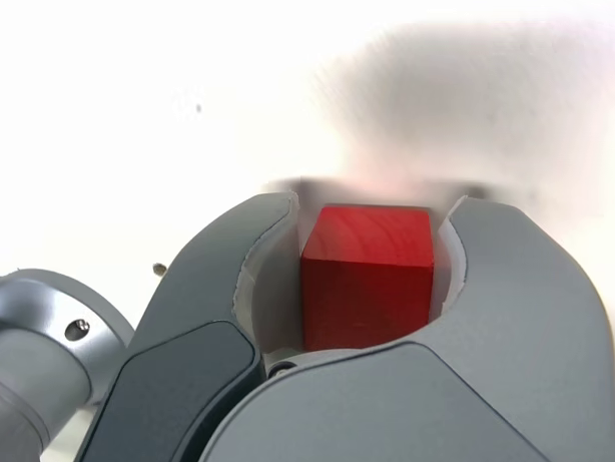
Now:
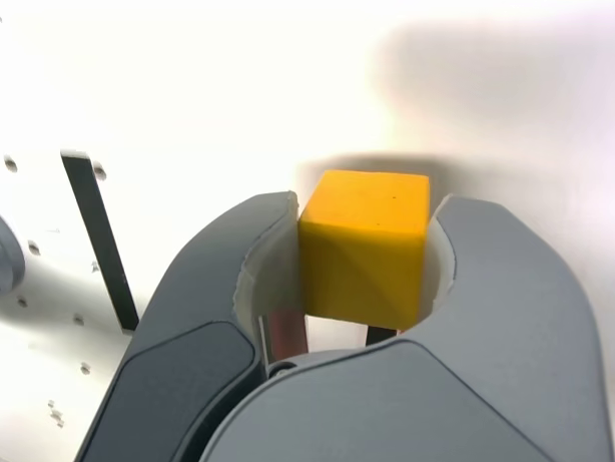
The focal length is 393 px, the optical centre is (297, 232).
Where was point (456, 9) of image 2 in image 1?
out of view
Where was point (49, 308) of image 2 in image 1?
hidden
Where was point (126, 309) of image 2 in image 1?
hidden
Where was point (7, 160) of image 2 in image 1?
[158, 269]
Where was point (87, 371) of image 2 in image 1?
out of view
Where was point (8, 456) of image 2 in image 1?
out of view
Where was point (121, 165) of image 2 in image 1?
hidden
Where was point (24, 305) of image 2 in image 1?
hidden
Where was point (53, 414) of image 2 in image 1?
out of view
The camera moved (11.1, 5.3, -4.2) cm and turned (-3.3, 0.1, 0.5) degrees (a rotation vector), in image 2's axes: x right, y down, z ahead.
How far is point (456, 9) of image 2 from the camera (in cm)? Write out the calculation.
Match in image 1: out of view, so can't triangulate
Depth ≈ 15.1 cm
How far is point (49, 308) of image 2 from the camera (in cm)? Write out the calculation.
Match in image 1: hidden, so can't triangulate
Depth ≈ 31.6 cm
